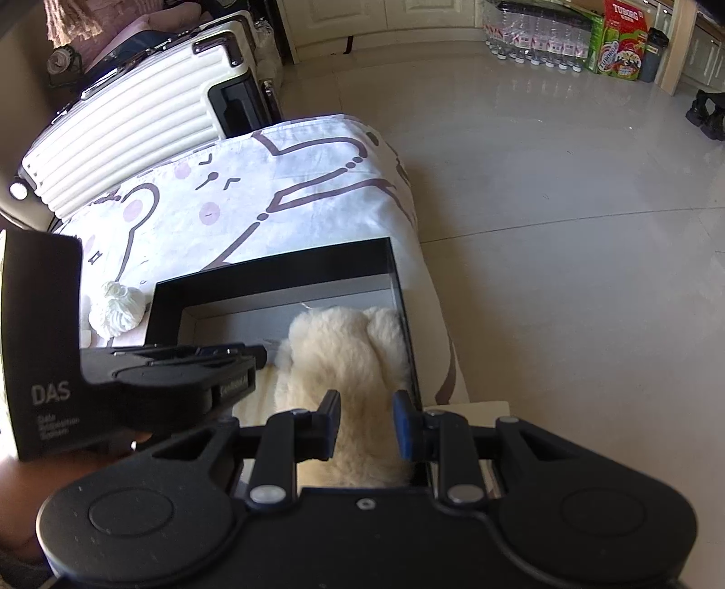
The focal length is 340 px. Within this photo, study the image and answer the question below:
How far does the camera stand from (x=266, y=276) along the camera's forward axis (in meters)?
0.259

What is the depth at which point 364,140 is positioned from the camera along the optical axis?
0.410 meters

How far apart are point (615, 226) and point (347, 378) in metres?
0.619

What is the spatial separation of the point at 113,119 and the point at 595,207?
867 mm

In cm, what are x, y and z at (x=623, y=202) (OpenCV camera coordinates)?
(53.4, -23.5, 53.2)

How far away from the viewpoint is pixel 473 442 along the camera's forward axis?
76 millimetres

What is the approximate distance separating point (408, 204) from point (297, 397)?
31.8 centimetres

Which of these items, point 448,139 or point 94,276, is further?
point 448,139

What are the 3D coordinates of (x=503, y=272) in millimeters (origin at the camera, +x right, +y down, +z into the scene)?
(206, -64, 488)

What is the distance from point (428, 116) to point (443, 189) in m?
0.278

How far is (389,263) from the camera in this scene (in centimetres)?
24.6

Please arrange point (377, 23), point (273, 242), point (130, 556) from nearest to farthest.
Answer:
point (130, 556), point (273, 242), point (377, 23)

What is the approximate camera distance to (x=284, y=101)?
2.756 ft

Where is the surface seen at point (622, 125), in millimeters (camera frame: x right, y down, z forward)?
(753, -562, 668)

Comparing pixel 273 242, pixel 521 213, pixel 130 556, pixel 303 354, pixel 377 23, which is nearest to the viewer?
pixel 130 556

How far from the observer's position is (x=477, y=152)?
62.5cm

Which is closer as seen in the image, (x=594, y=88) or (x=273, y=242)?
(x=273, y=242)

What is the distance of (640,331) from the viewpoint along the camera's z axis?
0.413m

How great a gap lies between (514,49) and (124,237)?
1.246 metres

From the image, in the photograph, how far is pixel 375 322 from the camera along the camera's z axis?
215mm

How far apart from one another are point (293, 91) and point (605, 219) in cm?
92.6

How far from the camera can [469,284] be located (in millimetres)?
486

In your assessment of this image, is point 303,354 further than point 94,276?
No
